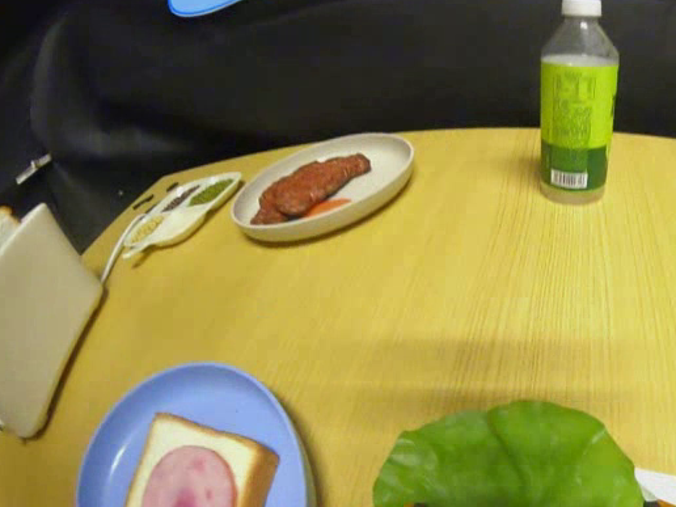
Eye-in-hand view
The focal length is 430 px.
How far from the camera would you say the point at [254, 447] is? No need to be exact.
About 21 centimetres.

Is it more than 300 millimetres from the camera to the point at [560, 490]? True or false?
false

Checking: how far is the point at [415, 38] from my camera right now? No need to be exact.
Around 53 centimetres.

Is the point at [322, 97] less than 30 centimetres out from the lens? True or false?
false

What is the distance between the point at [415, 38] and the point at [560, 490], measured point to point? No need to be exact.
That's roughly 61 centimetres.

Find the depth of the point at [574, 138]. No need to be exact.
Maybe 29 centimetres.

